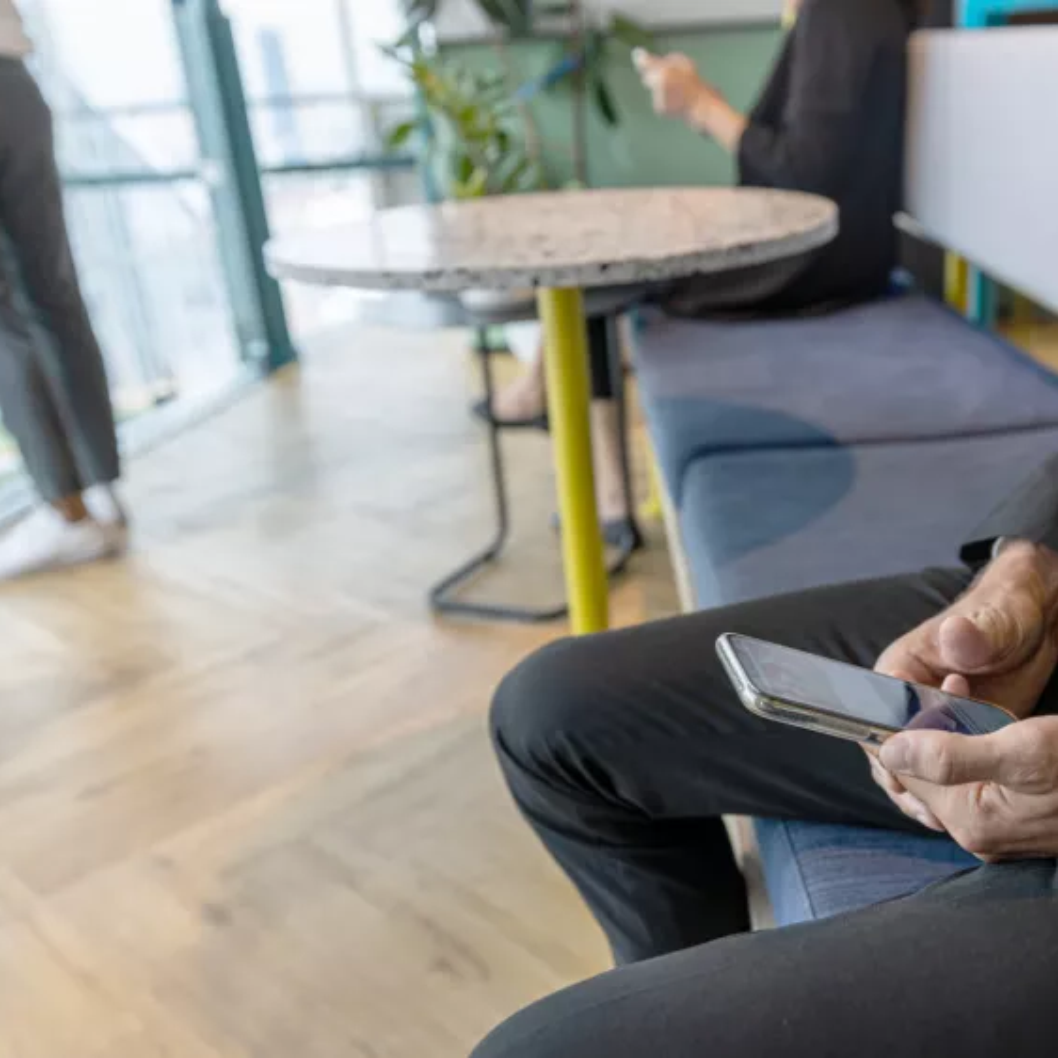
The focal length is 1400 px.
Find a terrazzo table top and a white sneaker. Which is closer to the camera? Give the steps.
Terrazzo table top: at (560, 240), depth ~ 164.0 cm
White sneaker: at (38, 548), depth ~ 260.5 cm
Depths: 164.0 < 260.5
Closer: terrazzo table top
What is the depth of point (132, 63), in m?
3.702
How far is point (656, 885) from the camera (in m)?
1.255
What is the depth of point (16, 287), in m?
2.566
